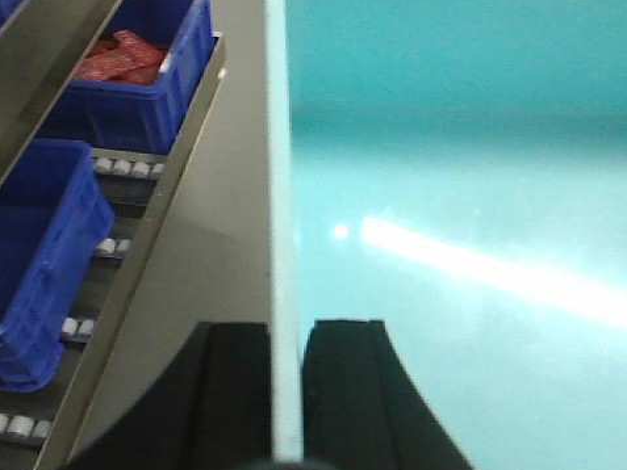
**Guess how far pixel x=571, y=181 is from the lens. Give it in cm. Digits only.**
22.8

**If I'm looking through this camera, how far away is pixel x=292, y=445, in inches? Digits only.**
3.4

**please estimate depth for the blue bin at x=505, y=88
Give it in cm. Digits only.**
23.3

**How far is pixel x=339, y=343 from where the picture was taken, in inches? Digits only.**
4.1

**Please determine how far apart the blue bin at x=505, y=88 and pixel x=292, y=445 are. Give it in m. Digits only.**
0.181

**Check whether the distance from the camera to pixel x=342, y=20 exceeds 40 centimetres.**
nope

